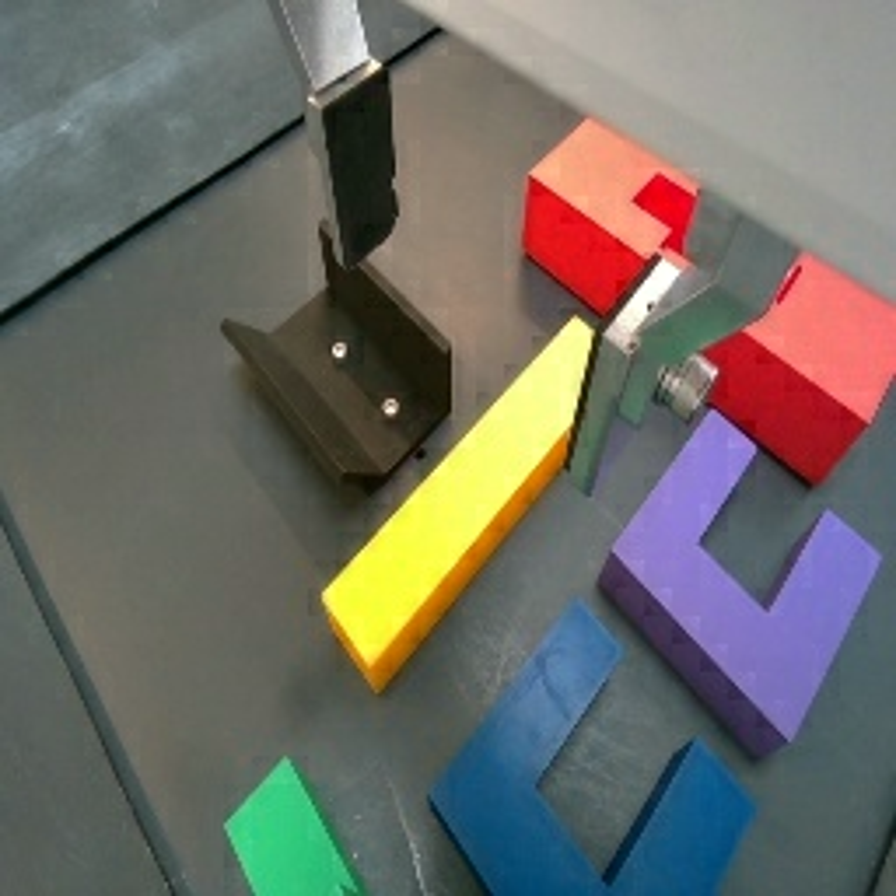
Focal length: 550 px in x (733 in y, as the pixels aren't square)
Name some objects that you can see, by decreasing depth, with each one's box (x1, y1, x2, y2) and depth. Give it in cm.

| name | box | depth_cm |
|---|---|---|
| black metal bracket | [220, 224, 452, 490] | 36.1 |
| red block | [522, 119, 696, 315] | 35.9 |
| red block | [707, 256, 896, 483] | 29.8 |
| yellow rectangular block | [322, 318, 592, 690] | 26.3 |
| purple U-shaped block | [598, 413, 882, 756] | 25.4 |
| blue U-shaped block | [430, 602, 752, 896] | 22.3 |
| green block | [224, 760, 364, 896] | 21.0 |

